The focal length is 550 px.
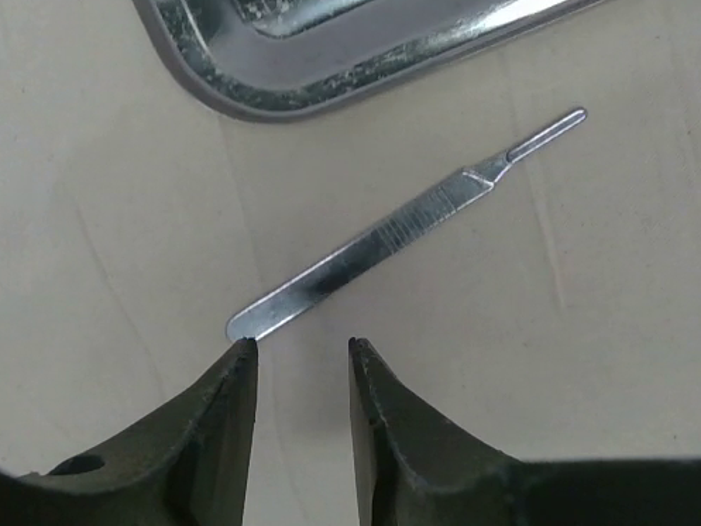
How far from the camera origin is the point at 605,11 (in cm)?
13.7

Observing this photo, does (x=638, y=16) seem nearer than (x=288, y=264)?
Yes

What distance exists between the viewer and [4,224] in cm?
17.4

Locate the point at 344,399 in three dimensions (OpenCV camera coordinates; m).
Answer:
(-0.002, 0.045, 0.182)

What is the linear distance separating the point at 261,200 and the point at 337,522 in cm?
12.1

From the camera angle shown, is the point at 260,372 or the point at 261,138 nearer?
the point at 261,138

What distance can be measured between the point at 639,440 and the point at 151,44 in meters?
0.190

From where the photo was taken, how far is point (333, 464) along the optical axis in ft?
0.629

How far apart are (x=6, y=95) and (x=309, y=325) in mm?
115

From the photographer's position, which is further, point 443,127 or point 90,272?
point 90,272

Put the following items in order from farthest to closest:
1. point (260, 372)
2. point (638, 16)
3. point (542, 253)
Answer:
point (260, 372)
point (542, 253)
point (638, 16)

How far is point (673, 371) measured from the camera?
167mm

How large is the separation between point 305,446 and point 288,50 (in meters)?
0.128

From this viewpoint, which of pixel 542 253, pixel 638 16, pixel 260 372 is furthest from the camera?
pixel 260 372

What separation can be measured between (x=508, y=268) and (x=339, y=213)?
2.04 inches

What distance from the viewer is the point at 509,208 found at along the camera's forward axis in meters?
0.156

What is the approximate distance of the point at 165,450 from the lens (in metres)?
0.077

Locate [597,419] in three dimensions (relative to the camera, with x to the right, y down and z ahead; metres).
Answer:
(0.078, 0.049, 0.175)

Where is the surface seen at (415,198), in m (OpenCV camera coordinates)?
(0.018, -0.019, 0.158)

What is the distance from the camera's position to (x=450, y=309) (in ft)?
0.550

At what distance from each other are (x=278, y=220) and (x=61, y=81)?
76 millimetres

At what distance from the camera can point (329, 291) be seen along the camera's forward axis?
0.170 meters

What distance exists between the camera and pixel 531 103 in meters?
0.146
